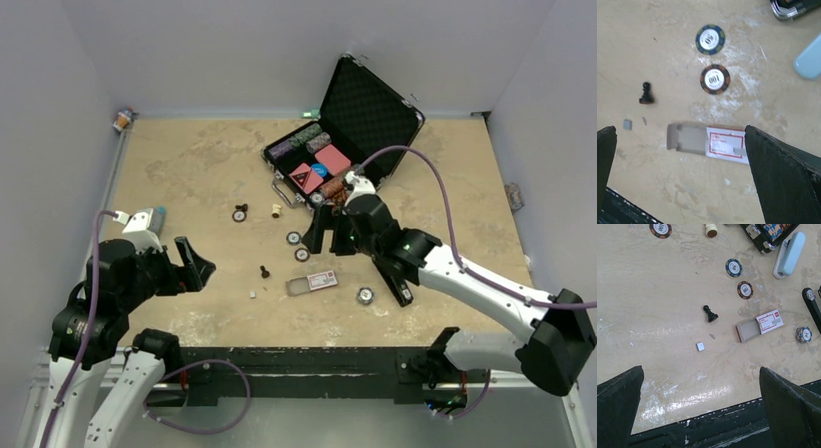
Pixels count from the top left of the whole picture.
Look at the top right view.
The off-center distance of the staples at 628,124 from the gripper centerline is 8.3 cm left.
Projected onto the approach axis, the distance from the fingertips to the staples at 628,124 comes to 14.0 cm.
